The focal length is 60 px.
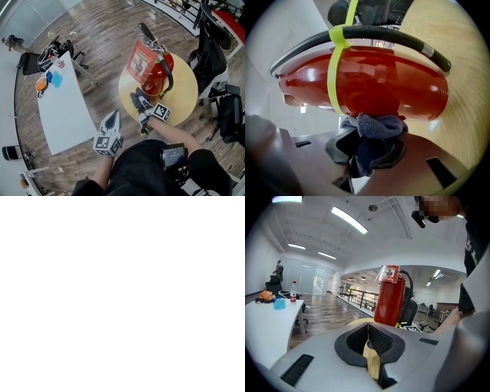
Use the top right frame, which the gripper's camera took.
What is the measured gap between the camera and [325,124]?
3.761m

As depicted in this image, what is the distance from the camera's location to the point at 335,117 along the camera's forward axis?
5098mm

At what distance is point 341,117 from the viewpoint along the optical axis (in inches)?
222.54
